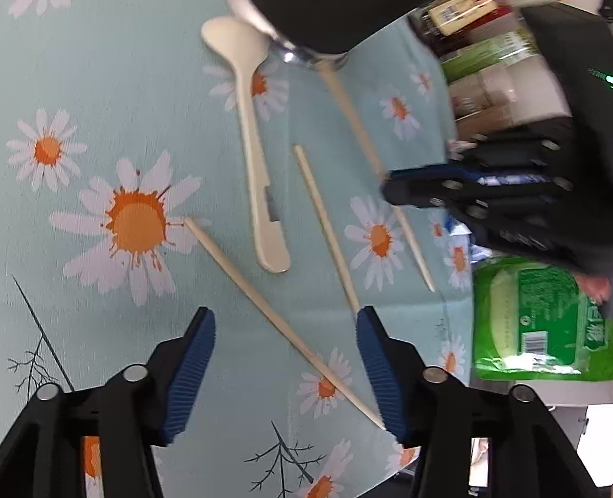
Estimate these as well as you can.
Question: Which is nearer to the camera, would you say: the point at (79, 166) or the spoon @ (252, 139)?
Answer: The point at (79, 166).

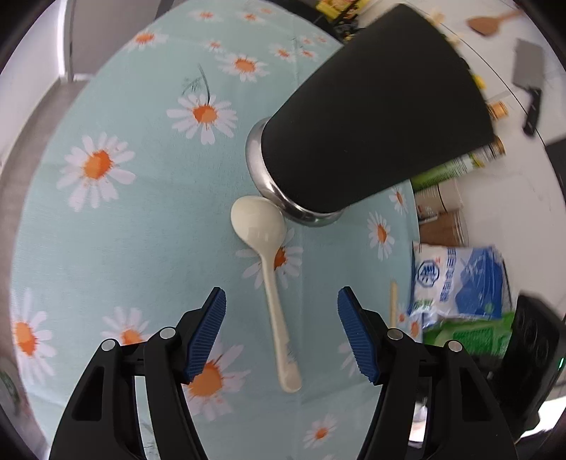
Question: Which is nearer to the camera, would you say: the point at (288, 311) or the point at (172, 385)?
Answer: The point at (172, 385).

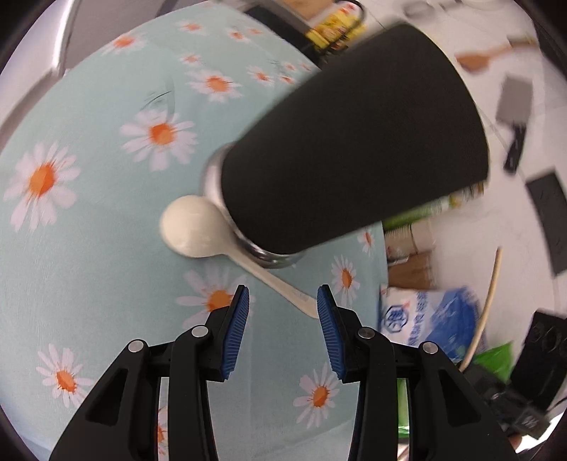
Question: Which is nearer to the camera, would you say: the white spoon @ (198, 231) or the point at (289, 117)?
Answer: The point at (289, 117).

